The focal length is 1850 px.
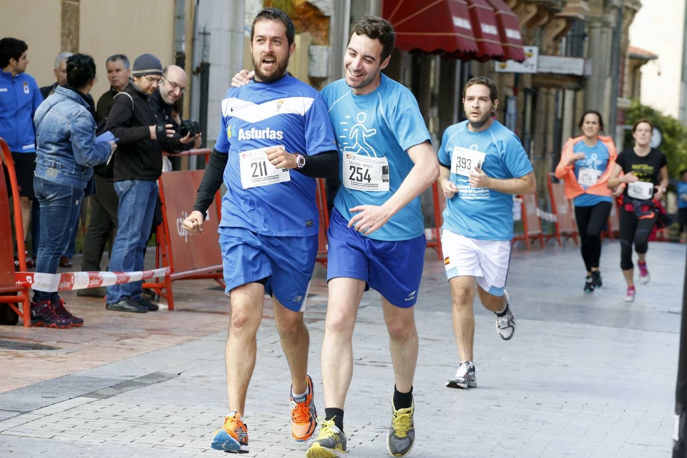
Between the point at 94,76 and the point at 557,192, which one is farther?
the point at 557,192

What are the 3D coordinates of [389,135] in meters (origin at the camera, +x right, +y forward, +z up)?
(0.20, 8.22, 0.42)

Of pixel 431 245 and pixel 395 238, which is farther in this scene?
pixel 431 245

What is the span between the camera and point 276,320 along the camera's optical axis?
326 inches

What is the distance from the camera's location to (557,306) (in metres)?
18.3

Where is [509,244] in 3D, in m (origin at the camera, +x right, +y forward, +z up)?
(1.07, 11.96, -0.10)

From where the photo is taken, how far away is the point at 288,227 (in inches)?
318

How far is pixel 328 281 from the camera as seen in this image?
8.13m

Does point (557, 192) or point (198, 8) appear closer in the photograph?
point (198, 8)

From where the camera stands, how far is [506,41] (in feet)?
115

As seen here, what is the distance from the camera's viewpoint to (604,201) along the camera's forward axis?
20559 mm

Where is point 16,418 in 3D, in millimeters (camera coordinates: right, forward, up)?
(-1509, 8519, -871)

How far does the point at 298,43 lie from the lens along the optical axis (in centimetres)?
2655

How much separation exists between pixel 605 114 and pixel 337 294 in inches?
2003

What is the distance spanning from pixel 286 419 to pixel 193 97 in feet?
45.4

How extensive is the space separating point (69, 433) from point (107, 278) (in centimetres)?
572

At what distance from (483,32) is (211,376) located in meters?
22.7

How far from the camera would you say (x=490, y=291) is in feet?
38.9

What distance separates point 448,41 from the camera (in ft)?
99.3

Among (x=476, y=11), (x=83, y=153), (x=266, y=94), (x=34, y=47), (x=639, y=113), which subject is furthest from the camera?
(x=639, y=113)

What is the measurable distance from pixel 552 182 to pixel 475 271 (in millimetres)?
26755

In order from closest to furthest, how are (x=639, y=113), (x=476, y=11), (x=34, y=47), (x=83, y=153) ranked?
(x=83, y=153) → (x=34, y=47) → (x=476, y=11) → (x=639, y=113)

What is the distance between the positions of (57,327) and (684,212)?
1704 inches
